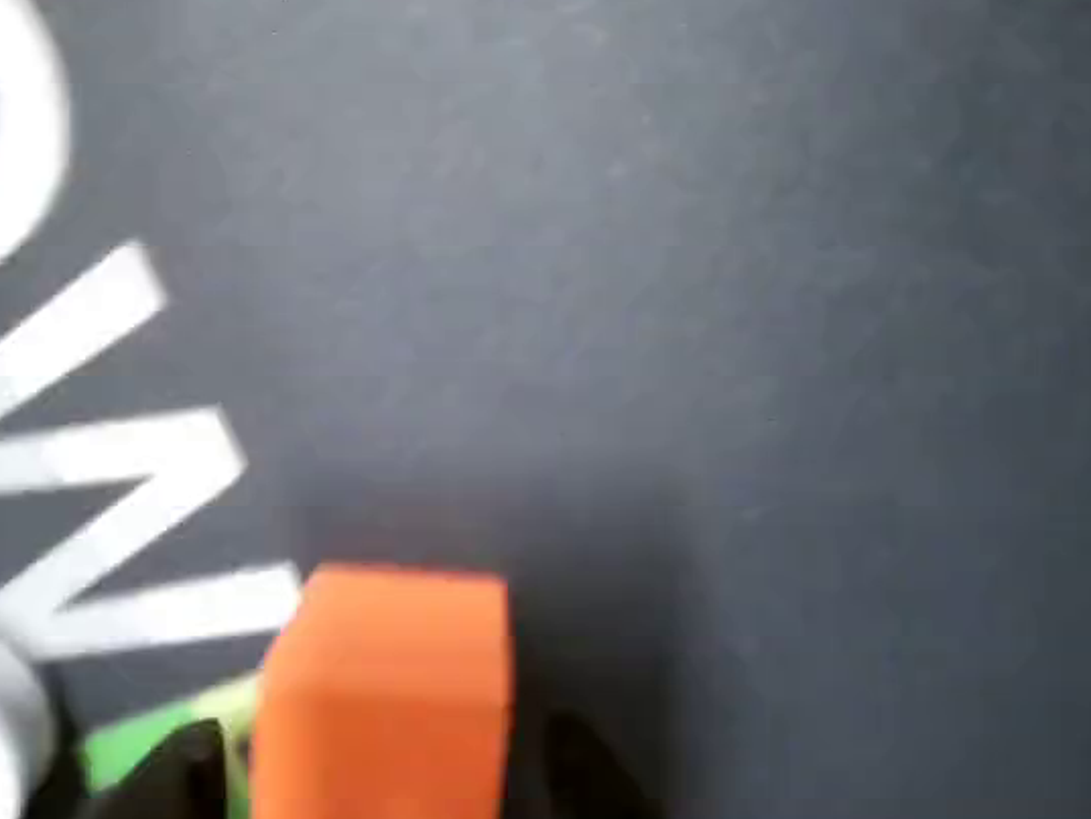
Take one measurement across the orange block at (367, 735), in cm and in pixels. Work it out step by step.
Physical span ≈ 2.5 cm
Opposite edges: (253, 728), (509, 745)
Span in the image = sqrt((509 - 253)^2 + (745 - 728)^2) = 257 px
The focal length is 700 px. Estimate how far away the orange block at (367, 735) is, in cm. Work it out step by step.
Distance = focal length * physical span / span in the image = 700 * 2.5 / 257 = 6.8 cm
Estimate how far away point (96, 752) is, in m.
0.103
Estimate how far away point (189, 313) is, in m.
0.084
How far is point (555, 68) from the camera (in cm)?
7.6
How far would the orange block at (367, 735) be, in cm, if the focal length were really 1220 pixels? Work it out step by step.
Distance = focal length * physical span / span in the image = 1220 * 2.5 / 257 = 11.9 cm
